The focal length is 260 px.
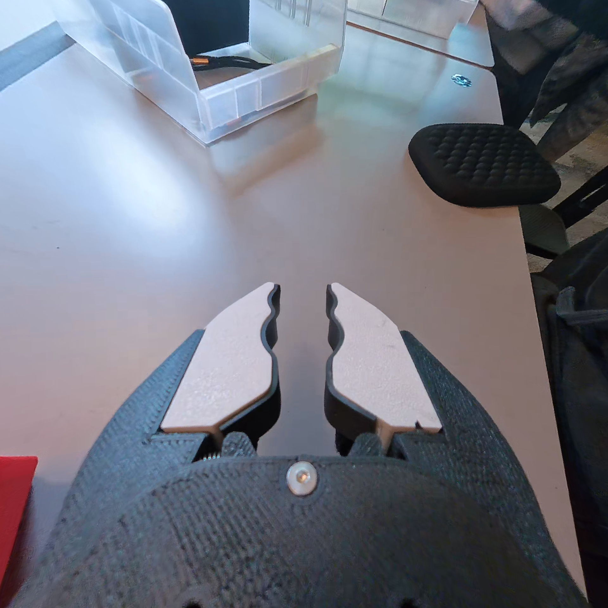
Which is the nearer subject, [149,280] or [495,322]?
[149,280]

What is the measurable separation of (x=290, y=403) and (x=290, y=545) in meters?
0.134

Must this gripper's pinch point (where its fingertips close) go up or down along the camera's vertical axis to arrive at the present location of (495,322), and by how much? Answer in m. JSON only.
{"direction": "down", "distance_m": 0.025}

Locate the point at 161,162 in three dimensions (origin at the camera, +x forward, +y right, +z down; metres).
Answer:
(0.249, -0.139, -0.138)

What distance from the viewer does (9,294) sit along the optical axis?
0.175 metres

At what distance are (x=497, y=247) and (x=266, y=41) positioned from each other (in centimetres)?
40.0

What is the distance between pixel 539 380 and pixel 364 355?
214mm

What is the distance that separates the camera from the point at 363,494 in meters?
0.048

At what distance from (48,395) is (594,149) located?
10.083 feet

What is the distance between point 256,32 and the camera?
0.348 metres

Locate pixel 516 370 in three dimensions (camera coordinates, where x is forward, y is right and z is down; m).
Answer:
(0.207, 0.172, 0.054)

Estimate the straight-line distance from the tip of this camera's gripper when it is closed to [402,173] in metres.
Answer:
0.238

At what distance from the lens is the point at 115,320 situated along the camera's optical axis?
0.586ft

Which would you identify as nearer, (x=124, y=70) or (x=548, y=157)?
(x=124, y=70)

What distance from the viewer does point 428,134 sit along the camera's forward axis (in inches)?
12.06

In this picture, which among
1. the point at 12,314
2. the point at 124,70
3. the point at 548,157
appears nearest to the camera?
the point at 12,314

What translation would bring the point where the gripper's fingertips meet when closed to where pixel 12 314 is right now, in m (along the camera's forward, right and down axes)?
(0.026, -0.194, 0.016)

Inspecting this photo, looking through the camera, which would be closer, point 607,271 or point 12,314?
point 12,314

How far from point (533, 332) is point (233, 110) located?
34.4cm

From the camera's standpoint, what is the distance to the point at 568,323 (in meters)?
0.227

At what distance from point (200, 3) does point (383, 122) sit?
0.821 feet

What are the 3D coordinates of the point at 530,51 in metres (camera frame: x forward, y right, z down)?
(0.676, 0.599, -0.668)

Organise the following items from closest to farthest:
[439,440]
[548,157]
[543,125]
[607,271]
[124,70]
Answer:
[439,440], [607,271], [124,70], [548,157], [543,125]

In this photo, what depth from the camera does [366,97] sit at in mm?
356

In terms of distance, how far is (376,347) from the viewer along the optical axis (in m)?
0.087

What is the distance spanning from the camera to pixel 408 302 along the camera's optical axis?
0.221m

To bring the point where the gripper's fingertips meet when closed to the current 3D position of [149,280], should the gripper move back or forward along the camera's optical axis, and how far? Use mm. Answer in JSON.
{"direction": "forward", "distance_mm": 51}
